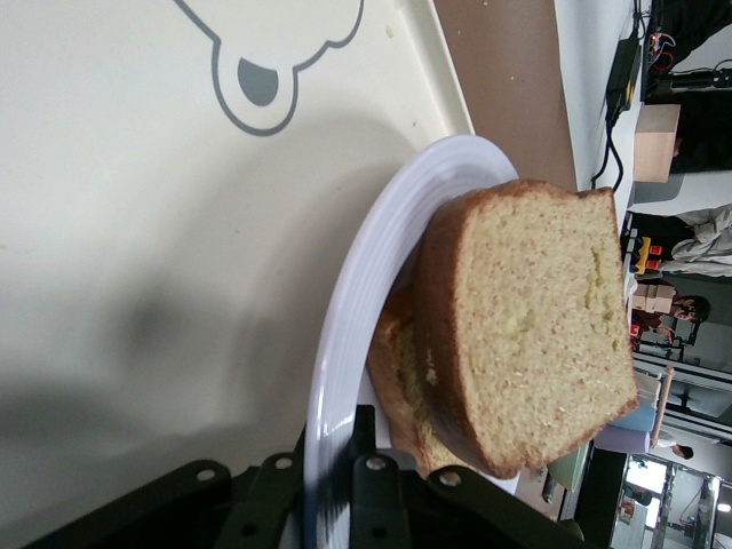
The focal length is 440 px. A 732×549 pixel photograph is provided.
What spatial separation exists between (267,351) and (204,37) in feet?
0.34

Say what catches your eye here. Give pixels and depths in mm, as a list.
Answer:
- top slice [527,333]: 170 mm
- tray [136,230]: 117 mm
- plate [342,344]: 115 mm

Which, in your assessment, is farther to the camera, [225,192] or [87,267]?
[225,192]

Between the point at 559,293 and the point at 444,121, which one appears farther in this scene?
the point at 444,121

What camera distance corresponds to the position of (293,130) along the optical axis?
15.8 cm

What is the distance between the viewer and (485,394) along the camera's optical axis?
153 millimetres

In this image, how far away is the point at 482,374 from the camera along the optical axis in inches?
6.01

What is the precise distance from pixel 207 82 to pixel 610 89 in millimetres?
821

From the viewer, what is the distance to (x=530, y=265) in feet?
0.57

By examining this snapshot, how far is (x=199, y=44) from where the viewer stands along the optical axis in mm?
124

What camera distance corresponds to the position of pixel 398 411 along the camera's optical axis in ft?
0.56

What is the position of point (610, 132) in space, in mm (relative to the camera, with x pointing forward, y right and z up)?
(780, 427, 262)

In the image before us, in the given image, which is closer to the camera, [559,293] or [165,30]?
[165,30]

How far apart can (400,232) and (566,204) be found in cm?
8.9

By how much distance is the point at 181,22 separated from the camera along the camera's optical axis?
0.12 metres

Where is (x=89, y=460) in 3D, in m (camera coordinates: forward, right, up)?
(0.117, -0.074, -0.048)

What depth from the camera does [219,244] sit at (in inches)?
5.51

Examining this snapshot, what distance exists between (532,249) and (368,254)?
8.3cm
